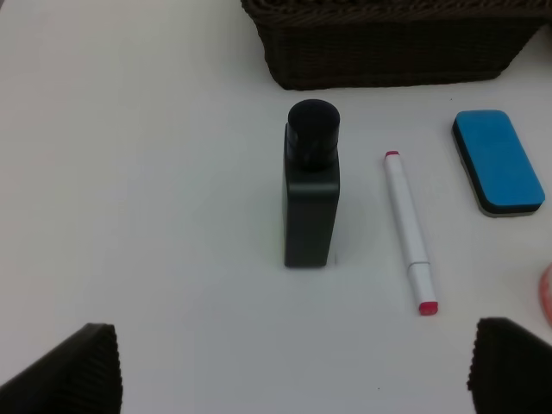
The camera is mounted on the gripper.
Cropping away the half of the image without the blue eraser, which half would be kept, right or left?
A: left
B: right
B
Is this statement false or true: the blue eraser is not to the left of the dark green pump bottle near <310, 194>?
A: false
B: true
B
